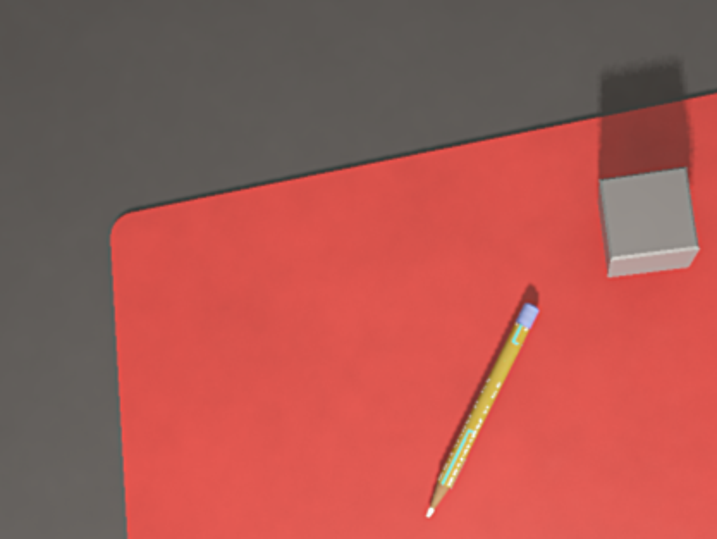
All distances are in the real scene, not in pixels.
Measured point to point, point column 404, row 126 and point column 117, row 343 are 8 inches apart.
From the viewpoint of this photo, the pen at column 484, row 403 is 14 inches away.
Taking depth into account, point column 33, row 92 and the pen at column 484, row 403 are 13 inches apart.
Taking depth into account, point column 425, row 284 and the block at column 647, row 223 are 4 inches apart.
